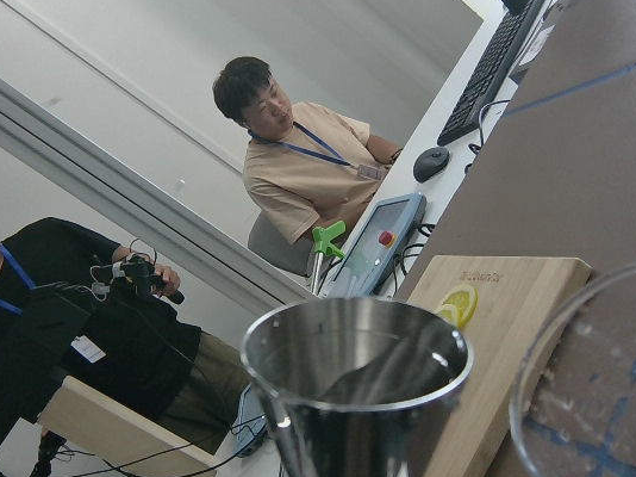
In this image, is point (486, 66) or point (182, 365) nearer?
point (486, 66)

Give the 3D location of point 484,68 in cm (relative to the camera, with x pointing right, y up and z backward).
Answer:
(38.0, 38.8, -127.1)

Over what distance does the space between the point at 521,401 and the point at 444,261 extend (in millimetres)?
506

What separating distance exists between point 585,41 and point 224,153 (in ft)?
6.527

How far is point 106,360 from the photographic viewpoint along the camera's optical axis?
1.535 m

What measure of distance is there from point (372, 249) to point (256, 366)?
0.951 meters

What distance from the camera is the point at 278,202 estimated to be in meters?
1.659

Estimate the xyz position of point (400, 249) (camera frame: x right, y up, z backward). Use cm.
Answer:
(15.6, -2.1, -104.5)

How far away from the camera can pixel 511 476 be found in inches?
15.72

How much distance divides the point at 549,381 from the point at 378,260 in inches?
36.28

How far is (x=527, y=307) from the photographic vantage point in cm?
46.8

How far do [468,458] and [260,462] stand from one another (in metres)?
0.737

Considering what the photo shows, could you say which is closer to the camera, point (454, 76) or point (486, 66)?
point (486, 66)

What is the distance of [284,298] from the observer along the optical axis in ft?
2.194

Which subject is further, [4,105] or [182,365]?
[182,365]

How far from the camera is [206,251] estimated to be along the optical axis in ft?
2.122

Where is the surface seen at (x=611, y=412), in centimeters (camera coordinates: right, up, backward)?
(7.7, -4.6, -14.7)

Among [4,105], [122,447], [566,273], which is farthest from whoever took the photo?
[122,447]

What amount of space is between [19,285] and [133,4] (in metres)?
1.459

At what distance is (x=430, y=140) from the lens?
4.490ft

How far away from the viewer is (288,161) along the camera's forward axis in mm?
1646

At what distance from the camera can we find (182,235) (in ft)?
2.097

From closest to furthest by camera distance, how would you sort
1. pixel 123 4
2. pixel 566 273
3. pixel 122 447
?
pixel 566 273 → pixel 122 447 → pixel 123 4
